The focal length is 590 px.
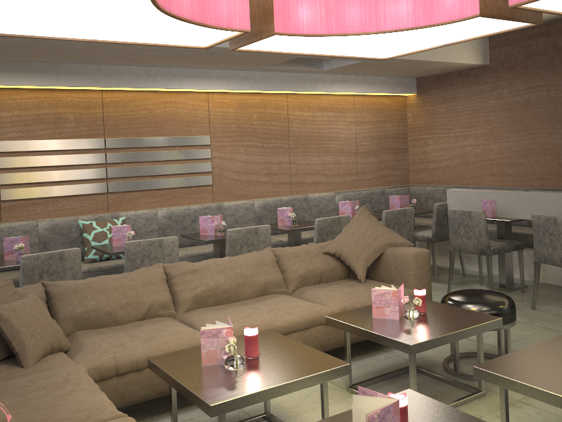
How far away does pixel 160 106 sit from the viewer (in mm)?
5698

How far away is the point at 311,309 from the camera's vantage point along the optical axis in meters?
3.56

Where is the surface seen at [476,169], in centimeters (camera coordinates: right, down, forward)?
(221, -47, 666)

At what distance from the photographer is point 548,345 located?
8.76ft

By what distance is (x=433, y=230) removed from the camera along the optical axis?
19.0 ft

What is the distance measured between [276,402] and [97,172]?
10.0 ft

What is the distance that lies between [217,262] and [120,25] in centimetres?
172

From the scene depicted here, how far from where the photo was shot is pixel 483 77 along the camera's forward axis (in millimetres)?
6445

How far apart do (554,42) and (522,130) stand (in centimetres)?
93

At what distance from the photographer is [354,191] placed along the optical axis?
687 centimetres

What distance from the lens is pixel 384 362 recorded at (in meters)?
3.74

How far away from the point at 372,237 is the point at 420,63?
263cm

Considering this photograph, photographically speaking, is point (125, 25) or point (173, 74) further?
point (173, 74)

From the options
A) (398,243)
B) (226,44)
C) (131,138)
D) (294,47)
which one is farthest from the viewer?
(131,138)

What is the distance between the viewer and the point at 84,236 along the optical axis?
5.15 metres

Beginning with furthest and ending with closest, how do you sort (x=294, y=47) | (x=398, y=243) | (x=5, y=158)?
(x=5, y=158) > (x=398, y=243) > (x=294, y=47)

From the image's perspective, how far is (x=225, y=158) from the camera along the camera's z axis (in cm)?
611

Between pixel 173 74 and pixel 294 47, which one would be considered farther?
pixel 173 74

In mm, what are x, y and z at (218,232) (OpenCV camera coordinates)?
(-525, 173, 4973)

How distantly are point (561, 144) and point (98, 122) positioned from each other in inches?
175

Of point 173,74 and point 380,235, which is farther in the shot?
point 173,74

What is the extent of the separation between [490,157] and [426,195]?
0.93 m

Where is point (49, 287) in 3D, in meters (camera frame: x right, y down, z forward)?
(-1.28, 0.42, 3.32)
